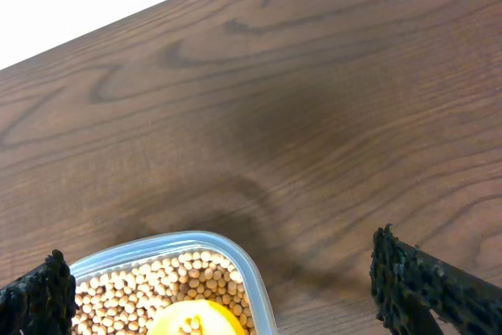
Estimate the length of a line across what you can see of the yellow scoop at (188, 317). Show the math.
True size ≈ 4.9 cm
Edge pixels: (157, 317), (234, 317)
Size in pixels = 234 − 157 = 77 px
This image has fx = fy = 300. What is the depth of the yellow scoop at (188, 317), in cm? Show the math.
Depth = focal length × true size / size in pixels = 300 × 4.9 / 77 = 19.1 cm
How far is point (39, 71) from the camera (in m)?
0.369
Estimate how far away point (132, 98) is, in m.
0.326
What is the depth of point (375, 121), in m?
0.262
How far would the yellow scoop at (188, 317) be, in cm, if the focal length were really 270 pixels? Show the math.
Depth = focal length × true size / size in pixels = 270 × 4.9 / 77 = 17.2 cm
